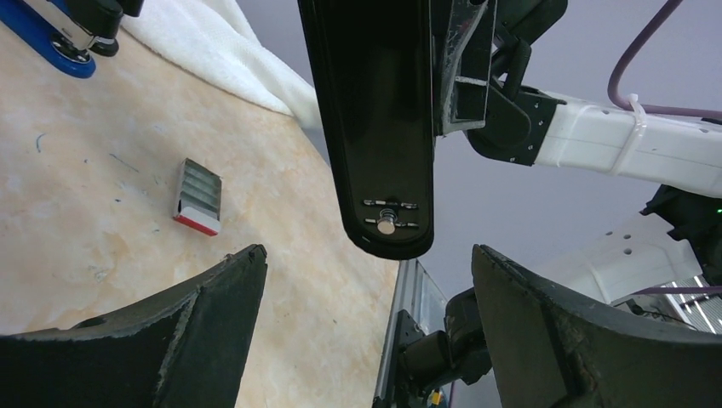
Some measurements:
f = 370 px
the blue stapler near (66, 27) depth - 28.0 cm.
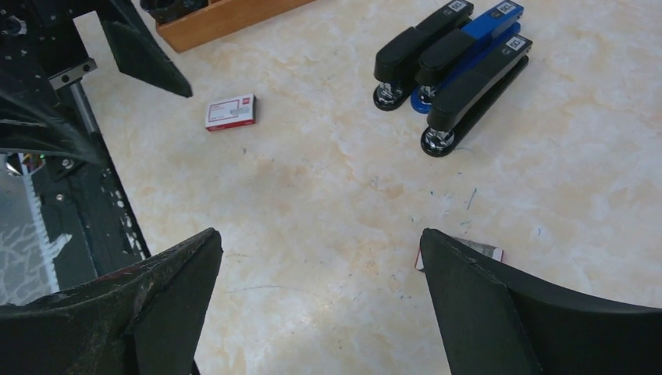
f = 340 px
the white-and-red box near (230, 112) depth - 43.6 cm.
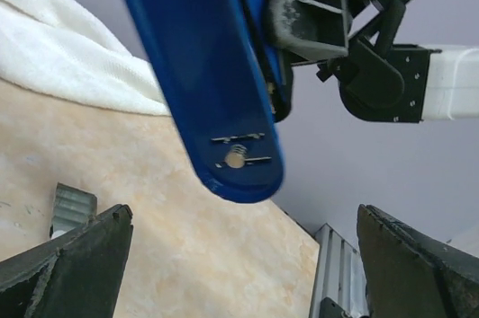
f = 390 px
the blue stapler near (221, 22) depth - 12.4 cm.
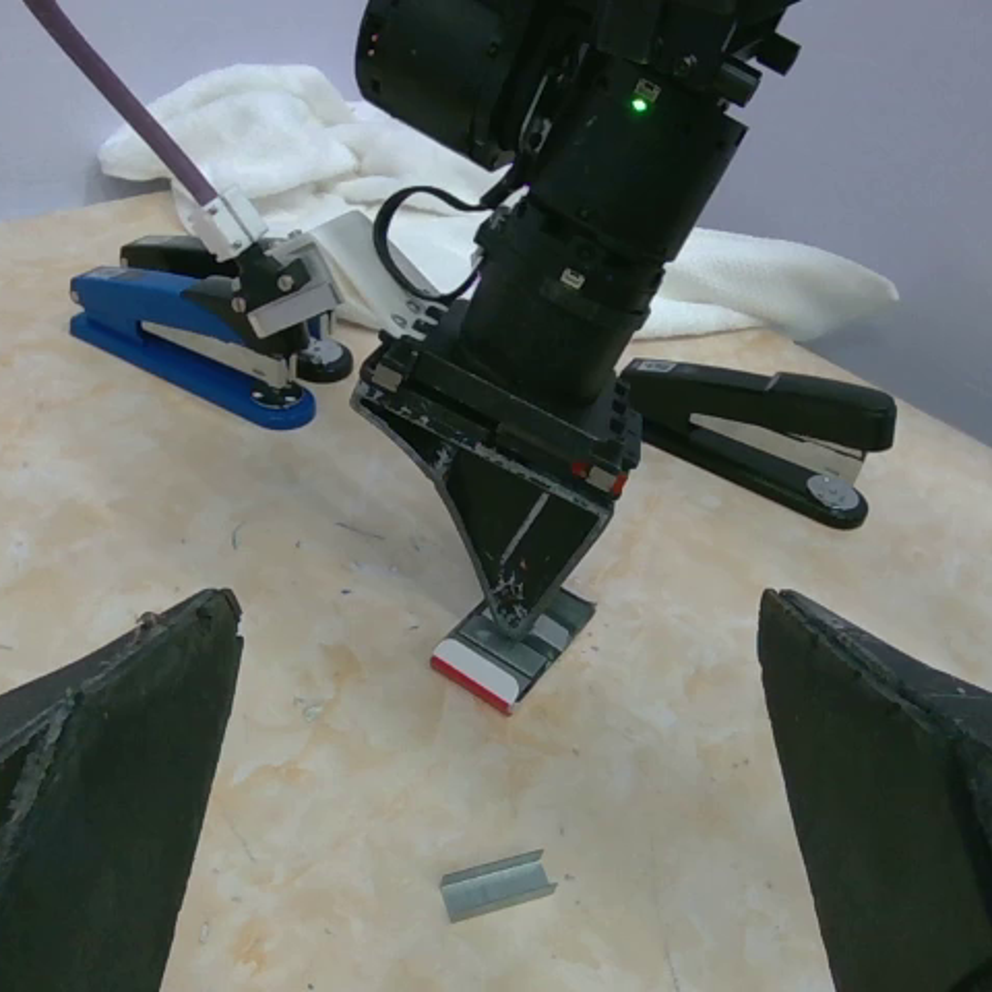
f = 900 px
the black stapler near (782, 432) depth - 47.4 cm.
